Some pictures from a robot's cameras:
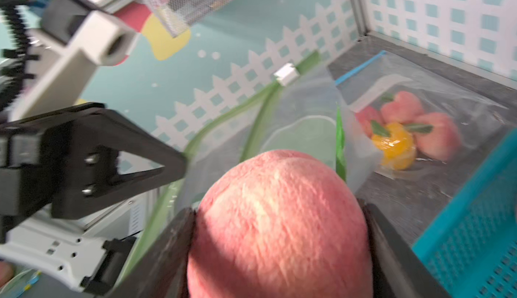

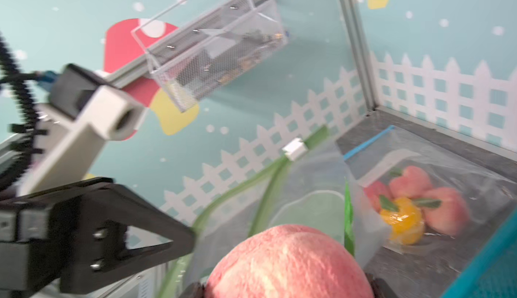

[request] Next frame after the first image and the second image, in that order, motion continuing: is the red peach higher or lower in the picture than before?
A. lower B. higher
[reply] A
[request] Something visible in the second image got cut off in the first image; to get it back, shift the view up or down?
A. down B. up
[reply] B
